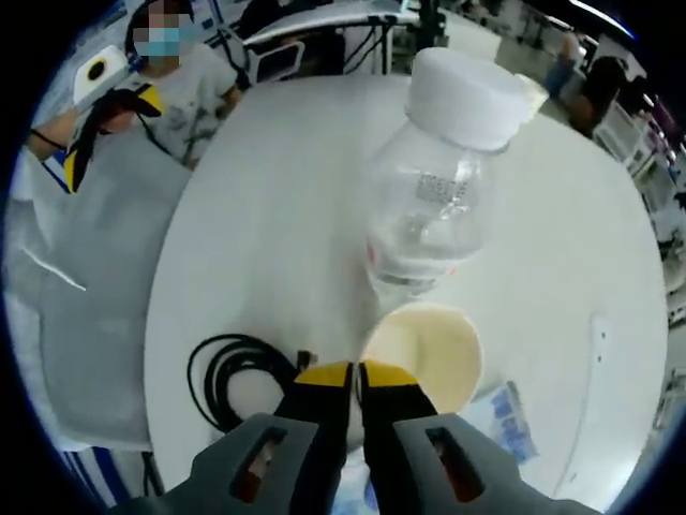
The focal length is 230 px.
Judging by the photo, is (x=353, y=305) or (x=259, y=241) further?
(x=259, y=241)

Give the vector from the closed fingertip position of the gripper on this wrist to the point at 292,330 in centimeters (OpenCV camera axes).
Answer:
(-6.6, 0.5, 6.0)

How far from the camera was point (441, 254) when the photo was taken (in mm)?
83

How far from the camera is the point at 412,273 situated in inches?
4.10

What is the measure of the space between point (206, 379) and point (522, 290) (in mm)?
330

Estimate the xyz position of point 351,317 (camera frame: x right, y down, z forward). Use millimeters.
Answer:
(-3, 47, 190)

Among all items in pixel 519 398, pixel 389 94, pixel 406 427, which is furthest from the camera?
pixel 389 94

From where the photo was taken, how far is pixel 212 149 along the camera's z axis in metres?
0.281

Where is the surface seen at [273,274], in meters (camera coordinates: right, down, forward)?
(-0.076, 0.012, 0.206)

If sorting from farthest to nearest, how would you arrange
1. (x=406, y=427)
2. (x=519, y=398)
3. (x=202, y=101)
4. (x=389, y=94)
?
1. (x=202, y=101)
2. (x=389, y=94)
3. (x=519, y=398)
4. (x=406, y=427)

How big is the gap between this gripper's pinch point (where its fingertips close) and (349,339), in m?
0.058

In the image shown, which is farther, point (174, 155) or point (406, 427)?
point (174, 155)

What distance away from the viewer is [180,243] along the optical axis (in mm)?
225

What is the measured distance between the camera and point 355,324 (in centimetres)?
18.7

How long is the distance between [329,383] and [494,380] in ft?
0.553

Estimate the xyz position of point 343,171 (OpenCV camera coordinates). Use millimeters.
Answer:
(-12, -102, 243)

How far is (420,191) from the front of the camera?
0.224ft

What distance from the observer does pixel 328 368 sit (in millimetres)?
102

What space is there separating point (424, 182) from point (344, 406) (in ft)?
0.277

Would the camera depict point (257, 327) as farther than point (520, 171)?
No

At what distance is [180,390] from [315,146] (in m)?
0.336

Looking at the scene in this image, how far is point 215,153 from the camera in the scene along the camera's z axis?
10.86 inches

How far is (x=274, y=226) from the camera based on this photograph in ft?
0.731

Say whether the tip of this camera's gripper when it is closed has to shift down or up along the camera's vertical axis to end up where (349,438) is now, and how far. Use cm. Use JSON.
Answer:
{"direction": "down", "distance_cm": 9.6}

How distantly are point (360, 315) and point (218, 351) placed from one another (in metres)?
0.145

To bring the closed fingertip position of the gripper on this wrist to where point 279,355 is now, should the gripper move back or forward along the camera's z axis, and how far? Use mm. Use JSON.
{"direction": "forward", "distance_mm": 42}
